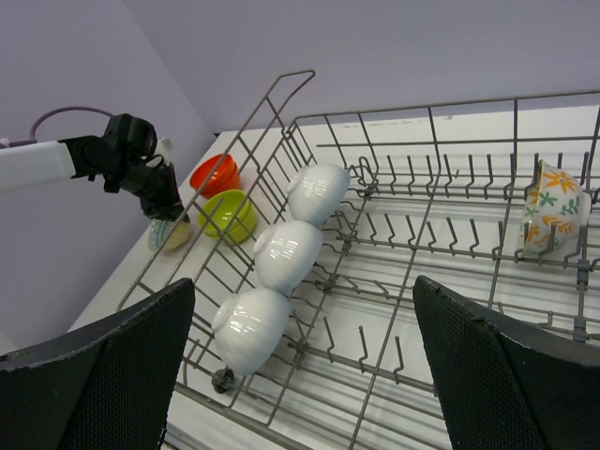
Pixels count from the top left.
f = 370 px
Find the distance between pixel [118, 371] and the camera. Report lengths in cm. 8.8
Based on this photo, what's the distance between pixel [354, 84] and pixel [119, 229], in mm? 668
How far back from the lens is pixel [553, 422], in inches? 2.5
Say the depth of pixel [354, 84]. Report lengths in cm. 79.3
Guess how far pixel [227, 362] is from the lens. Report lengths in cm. 46.4
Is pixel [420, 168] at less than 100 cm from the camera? Yes
